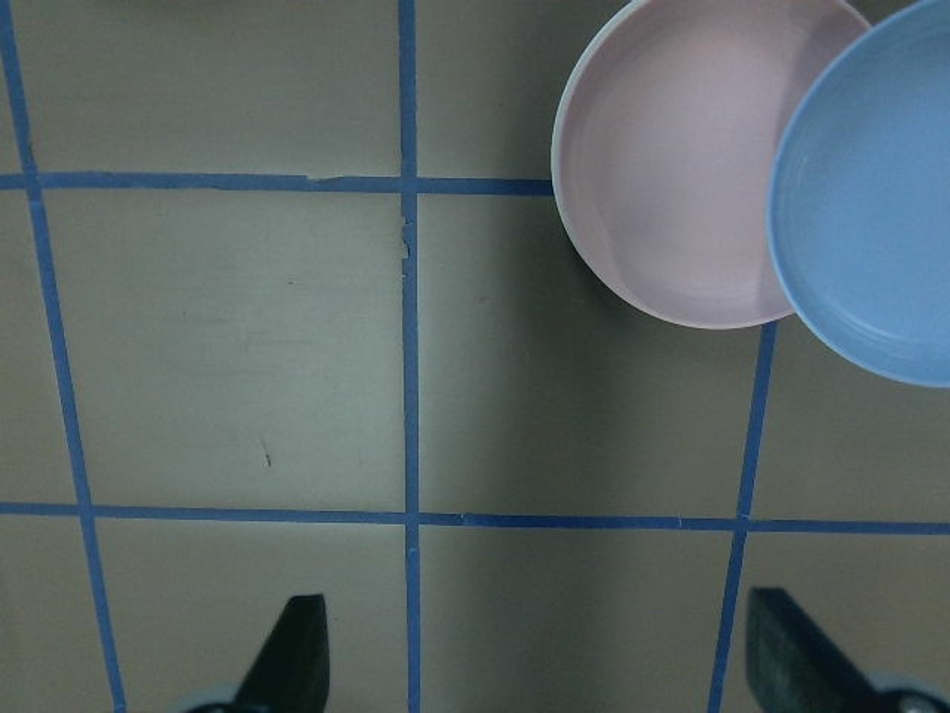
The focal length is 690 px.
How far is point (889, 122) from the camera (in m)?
0.375
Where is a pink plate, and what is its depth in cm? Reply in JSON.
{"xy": [680, 97], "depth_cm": 41.3}
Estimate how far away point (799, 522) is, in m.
0.504
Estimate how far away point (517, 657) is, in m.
0.542
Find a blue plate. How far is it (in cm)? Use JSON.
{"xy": [858, 201], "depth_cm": 38.8}
